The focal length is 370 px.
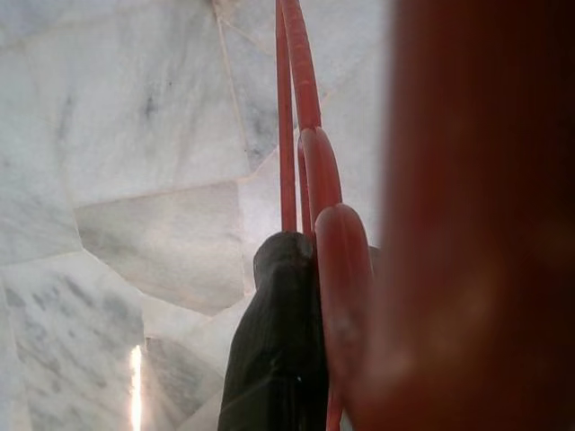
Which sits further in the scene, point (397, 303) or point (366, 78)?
point (366, 78)

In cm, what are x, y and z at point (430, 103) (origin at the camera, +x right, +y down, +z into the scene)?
(5.6, -4.5, 14.4)

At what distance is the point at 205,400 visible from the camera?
2.638 ft

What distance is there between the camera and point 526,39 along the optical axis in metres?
0.146

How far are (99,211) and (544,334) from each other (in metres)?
0.791

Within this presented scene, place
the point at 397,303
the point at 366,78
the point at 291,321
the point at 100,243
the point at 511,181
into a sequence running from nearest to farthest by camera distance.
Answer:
1. the point at 291,321
2. the point at 397,303
3. the point at 511,181
4. the point at 366,78
5. the point at 100,243

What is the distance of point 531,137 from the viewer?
0.392ft

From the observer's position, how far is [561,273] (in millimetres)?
98

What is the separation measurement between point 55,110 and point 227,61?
361 millimetres

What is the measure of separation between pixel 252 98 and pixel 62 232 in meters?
0.487

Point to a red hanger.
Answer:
[310,153]

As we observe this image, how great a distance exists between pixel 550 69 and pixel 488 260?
0.094 m

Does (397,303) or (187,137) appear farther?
(187,137)

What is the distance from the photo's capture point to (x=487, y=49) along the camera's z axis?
14.6cm

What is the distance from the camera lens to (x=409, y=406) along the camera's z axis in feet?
0.248

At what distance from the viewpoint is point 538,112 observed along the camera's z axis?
12.6 centimetres

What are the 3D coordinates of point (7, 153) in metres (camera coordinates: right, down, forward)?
(-0.578, -0.128, 0.745)

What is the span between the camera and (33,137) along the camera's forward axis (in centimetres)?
72.8
